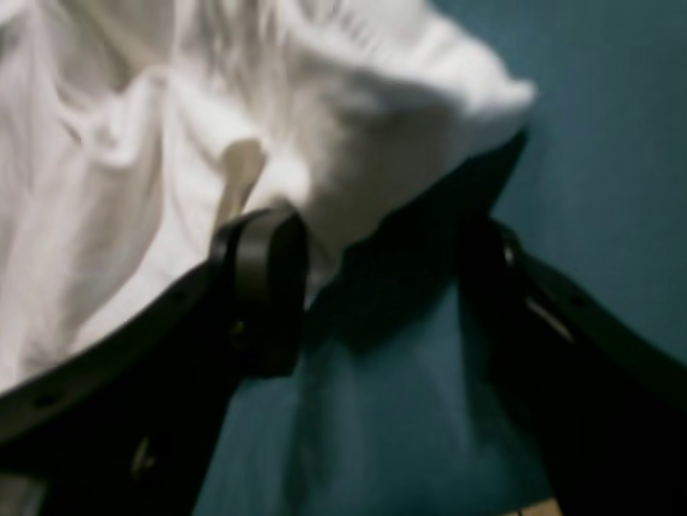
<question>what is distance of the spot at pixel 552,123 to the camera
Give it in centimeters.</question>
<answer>11.3 centimeters</answer>
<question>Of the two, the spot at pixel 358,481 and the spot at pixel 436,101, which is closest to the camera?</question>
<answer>The spot at pixel 436,101</answer>
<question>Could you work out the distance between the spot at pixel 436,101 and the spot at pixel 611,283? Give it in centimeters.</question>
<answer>6.8 centimeters</answer>
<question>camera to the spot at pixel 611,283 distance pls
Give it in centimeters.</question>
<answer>10.0 centimeters</answer>
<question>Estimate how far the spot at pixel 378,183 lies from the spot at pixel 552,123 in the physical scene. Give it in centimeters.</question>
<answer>5.8 centimeters</answer>
